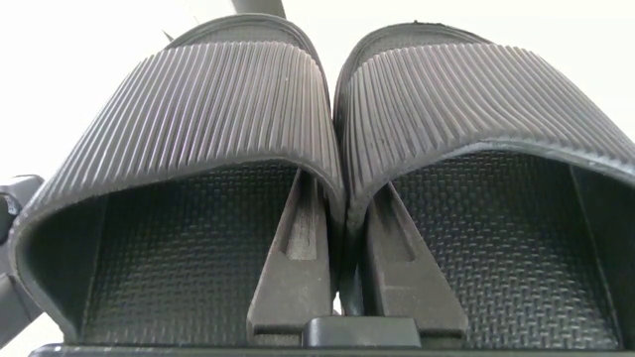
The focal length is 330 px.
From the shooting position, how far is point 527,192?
0.391ft

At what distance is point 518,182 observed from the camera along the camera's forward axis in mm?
119

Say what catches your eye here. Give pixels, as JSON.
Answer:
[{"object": "black slippers", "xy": [327, 129]}]
